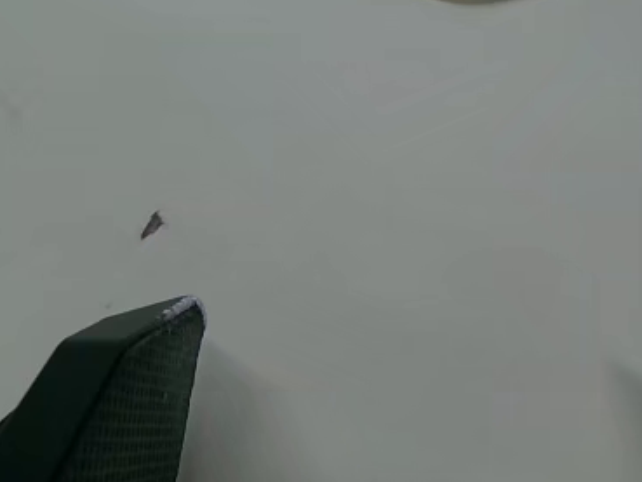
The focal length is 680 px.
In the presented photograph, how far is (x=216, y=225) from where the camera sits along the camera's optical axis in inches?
5.29

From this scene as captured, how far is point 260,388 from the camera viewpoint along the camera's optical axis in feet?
0.361

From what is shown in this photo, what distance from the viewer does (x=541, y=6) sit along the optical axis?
20.8cm

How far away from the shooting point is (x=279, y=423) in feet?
0.349

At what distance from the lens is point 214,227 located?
0.439ft

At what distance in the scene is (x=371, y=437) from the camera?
0.348 ft

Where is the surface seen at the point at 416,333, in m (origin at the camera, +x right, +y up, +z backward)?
(0.017, -0.016, -0.120)

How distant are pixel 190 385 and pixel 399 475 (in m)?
0.034

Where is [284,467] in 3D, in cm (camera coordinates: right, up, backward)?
(-0.5, -3.4, -10.2)

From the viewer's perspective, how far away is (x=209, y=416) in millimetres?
106

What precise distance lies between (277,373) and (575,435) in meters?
0.049

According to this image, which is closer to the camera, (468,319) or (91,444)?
(91,444)

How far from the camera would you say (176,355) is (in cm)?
9.1

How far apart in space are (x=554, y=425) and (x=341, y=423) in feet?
0.113

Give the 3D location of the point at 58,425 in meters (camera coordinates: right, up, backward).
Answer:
(-0.024, -0.017, -0.064)

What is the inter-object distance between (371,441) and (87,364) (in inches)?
1.96

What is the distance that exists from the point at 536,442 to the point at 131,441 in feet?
0.209

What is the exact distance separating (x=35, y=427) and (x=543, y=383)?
0.265 ft

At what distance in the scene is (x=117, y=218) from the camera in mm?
133
